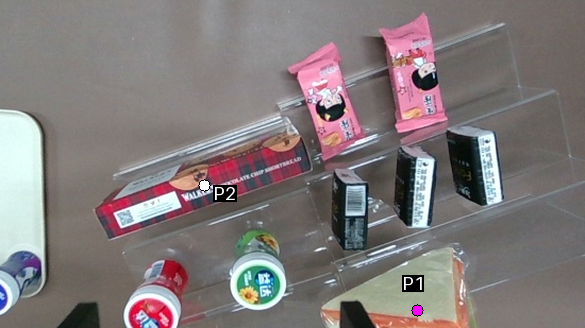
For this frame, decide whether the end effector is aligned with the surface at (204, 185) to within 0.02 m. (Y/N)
N
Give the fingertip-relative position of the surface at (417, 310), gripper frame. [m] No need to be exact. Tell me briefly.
You'd move 0.15 m right, 0.10 m down and 0.18 m forward.
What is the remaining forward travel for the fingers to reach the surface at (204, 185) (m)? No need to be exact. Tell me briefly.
0.29 m ahead.
